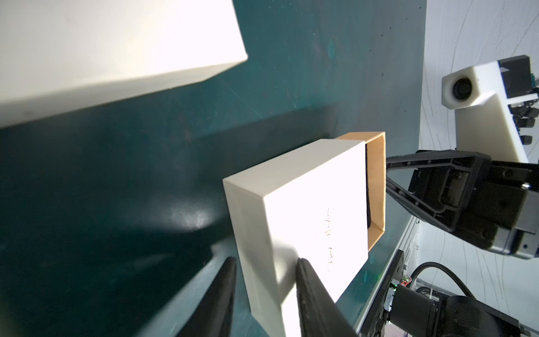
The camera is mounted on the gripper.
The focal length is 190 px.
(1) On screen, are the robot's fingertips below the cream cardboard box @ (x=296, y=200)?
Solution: yes
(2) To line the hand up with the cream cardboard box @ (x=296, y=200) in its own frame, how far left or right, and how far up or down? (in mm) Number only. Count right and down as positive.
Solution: [14, -33]
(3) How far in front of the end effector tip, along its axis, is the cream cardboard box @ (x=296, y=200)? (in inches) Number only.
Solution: 0.4
